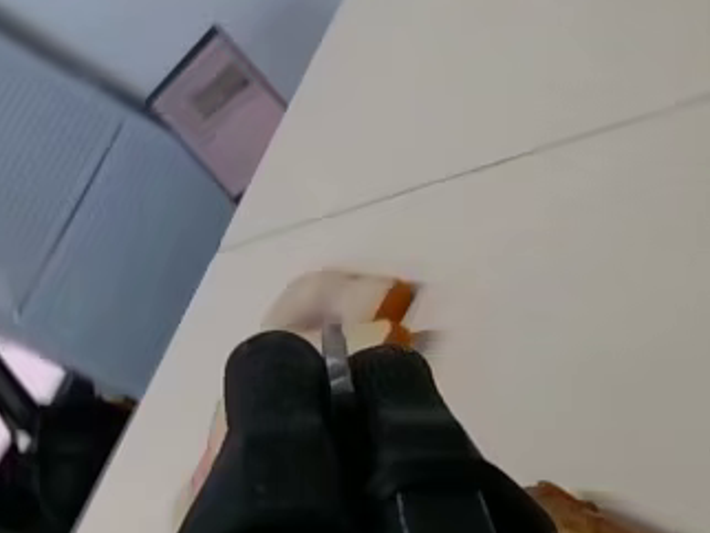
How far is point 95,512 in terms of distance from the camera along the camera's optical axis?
0.664 m

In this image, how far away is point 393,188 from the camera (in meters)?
0.496

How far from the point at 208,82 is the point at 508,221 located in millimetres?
855

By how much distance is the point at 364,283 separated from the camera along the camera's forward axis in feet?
1.395

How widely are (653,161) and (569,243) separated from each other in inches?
1.53

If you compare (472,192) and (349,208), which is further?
(349,208)

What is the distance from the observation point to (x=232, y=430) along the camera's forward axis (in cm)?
7.8

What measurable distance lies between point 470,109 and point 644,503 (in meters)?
0.274

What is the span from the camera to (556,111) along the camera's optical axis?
0.388m

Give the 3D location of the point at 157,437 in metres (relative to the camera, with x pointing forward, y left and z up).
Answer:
(0.626, 0.146, -0.126)

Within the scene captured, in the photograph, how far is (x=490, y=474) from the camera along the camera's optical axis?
7.2 cm

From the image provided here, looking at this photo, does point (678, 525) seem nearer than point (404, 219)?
Yes

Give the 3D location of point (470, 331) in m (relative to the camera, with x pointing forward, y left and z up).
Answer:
(0.347, -0.045, -0.026)

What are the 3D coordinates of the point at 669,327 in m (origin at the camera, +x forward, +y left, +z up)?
(0.261, -0.090, -0.018)

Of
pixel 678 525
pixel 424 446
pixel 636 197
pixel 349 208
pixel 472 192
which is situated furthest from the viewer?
pixel 349 208

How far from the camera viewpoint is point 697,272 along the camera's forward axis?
264 mm

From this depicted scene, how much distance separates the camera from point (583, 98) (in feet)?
1.226

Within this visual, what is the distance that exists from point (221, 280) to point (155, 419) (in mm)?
126

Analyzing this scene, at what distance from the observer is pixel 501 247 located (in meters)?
0.363

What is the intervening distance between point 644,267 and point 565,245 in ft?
0.149

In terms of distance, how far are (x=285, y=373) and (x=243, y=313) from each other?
52.4 cm

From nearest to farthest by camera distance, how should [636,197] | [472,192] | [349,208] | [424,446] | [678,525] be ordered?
[424,446], [678,525], [636,197], [472,192], [349,208]
